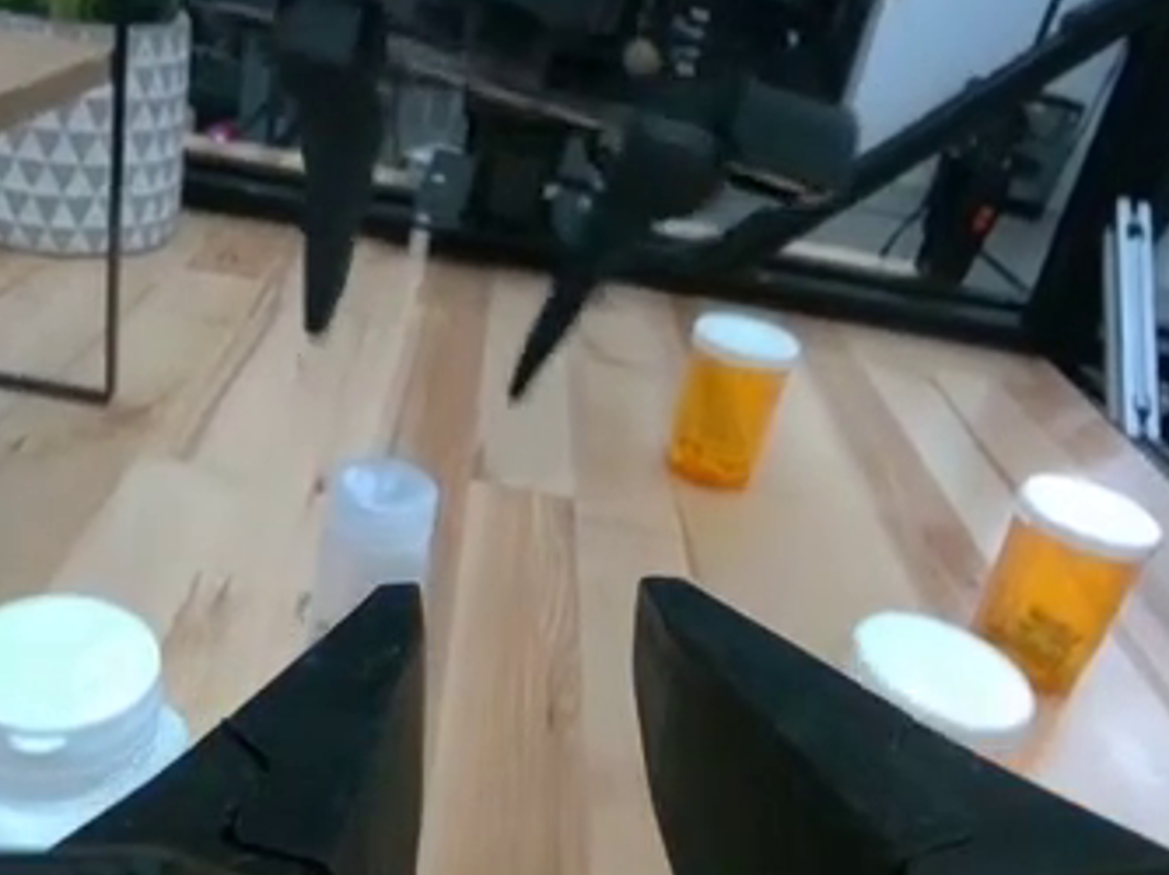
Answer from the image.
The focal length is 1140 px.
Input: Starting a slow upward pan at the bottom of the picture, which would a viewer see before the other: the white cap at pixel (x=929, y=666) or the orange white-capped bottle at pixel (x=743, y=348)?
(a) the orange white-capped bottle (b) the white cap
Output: b
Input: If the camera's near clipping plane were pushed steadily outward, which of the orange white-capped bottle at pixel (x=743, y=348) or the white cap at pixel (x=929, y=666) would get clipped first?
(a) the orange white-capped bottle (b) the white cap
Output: b
